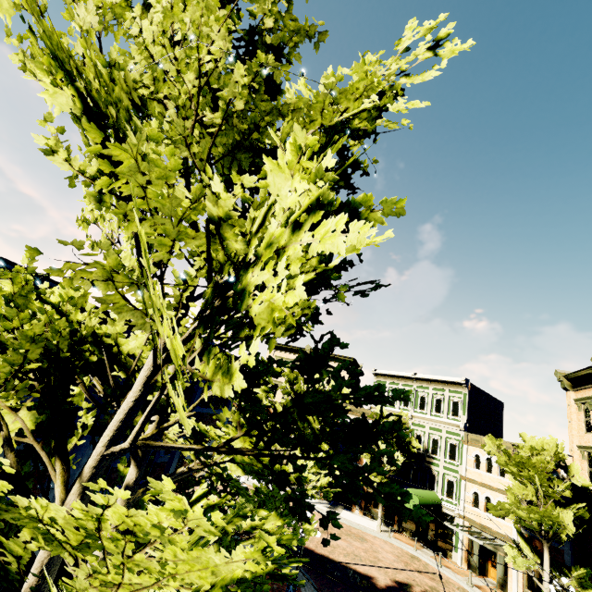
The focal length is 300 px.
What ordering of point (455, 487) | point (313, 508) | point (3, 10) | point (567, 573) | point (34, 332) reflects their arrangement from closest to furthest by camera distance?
point (313, 508) < point (34, 332) < point (3, 10) < point (567, 573) < point (455, 487)

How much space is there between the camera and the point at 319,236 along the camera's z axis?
2.36 meters

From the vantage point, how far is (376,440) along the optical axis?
10.5 feet

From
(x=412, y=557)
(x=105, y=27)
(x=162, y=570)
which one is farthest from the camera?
(x=412, y=557)

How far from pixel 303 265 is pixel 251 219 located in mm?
1313

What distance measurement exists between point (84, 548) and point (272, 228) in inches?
139

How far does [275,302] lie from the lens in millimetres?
2463

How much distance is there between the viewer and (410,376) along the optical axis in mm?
31828

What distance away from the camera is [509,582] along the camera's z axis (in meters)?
20.3

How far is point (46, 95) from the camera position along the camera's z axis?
3.92 m

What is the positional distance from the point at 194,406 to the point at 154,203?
392cm

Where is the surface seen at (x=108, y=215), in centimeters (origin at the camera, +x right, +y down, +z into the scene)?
(-508, -219, 802)

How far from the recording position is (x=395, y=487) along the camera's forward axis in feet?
10.4

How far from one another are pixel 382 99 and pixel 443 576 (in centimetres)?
2912

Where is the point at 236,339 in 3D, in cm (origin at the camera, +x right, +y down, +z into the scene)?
(-97, 70, 480)

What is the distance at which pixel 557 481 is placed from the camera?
1800 centimetres

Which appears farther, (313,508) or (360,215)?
(313,508)

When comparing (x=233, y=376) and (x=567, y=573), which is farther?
(x=567, y=573)

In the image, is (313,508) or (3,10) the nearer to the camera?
(313,508)

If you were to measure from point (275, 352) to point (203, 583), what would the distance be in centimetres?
3664

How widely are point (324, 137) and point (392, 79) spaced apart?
1.89m

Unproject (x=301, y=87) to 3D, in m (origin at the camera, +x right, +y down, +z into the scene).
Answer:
(0.12, -5.09, 7.22)

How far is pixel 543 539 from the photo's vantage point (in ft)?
56.5
